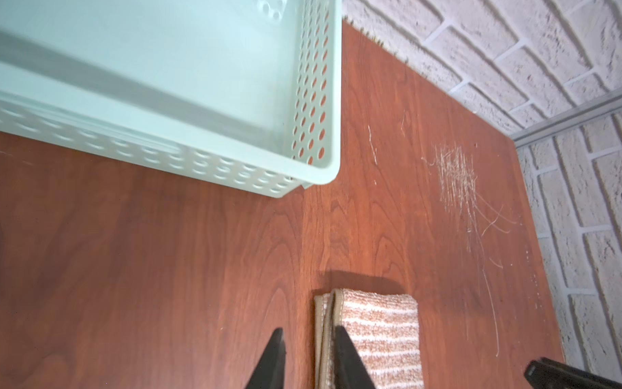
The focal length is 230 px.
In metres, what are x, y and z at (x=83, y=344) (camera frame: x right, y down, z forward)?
(-0.136, 0.084, 0.135)

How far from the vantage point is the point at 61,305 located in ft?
0.443

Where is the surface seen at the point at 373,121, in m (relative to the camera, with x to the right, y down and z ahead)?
(0.087, -0.095, 0.320)

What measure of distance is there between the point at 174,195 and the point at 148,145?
0.054 metres

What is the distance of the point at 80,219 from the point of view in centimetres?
15.0

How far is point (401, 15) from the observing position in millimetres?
376

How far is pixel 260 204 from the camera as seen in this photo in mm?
209

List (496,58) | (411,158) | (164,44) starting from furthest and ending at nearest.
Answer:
(496,58) → (411,158) → (164,44)

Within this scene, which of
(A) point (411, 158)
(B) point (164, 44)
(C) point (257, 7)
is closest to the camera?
(B) point (164, 44)

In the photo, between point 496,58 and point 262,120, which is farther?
point 496,58

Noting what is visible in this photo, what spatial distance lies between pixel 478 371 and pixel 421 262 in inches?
6.13

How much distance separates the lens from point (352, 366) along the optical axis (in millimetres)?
68

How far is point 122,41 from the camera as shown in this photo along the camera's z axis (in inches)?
7.53

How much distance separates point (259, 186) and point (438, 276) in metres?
0.264

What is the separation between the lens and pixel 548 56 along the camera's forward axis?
432mm

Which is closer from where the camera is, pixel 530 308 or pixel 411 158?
pixel 411 158

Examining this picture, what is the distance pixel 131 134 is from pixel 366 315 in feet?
0.701

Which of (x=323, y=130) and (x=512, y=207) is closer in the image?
(x=323, y=130)

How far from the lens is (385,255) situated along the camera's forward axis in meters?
0.267

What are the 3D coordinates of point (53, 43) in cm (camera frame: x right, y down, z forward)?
(-18.5, -10.2, 16.8)

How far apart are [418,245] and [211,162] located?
0.265m

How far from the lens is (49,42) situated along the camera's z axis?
0.167m

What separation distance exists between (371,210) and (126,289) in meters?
0.234
